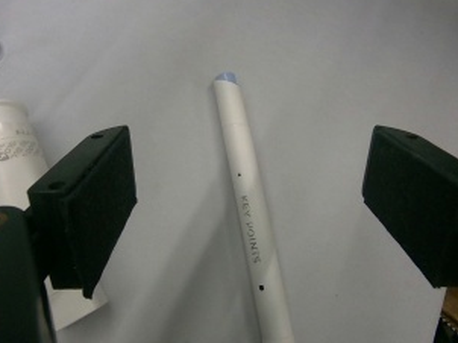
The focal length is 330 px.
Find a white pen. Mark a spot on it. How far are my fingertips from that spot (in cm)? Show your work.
Where the fingertips would meet: pixel (242, 146), depth ≈ 10.8 cm
White pen: pixel (250, 207), depth ≈ 14.6 cm
Ahead = object depth - fingertip depth = 14.6 - 10.8 = 3.8 cm
Right of the fingertips ≈ 0.6 cm
Down from the fingertips ≈ 2.5 cm
Straight-line distance = √(ahead² + right² + down²) = √(3.8² + 0.6² + 2.5²) = 4.6 cm
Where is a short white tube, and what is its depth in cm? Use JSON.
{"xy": [0, 141], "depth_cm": 12.3}
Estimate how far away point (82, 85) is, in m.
0.161
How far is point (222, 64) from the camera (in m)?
0.176
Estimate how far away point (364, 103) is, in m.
0.180
